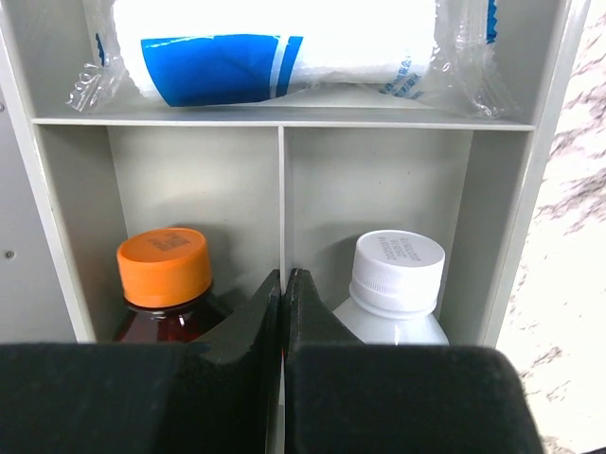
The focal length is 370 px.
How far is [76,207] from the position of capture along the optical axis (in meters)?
0.151

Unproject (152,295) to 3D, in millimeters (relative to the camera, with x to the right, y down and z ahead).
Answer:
(-59, 24, 142)

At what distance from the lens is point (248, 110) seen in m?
0.155

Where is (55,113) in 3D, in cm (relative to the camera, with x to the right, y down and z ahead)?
(-9.4, -4.5, 13.7)

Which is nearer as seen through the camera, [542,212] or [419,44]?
[419,44]

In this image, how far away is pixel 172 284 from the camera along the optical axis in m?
0.143

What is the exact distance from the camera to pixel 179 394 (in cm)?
3.2

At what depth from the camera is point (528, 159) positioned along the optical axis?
131 millimetres

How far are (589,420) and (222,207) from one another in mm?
421

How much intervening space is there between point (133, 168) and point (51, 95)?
0.047m

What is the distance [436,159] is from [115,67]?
14.4 cm

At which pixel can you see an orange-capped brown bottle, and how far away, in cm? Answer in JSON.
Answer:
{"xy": [164, 268], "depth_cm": 14.0}

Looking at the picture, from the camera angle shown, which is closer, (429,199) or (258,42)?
(258,42)

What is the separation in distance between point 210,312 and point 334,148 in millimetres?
91

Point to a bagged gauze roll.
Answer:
[284, 47]

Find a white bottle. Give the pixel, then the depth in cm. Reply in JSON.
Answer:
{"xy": [399, 275], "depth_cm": 13.3}

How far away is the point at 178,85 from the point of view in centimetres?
14.0

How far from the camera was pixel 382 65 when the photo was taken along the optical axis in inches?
5.36

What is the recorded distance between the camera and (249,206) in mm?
182

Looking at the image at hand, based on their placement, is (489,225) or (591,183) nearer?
(489,225)
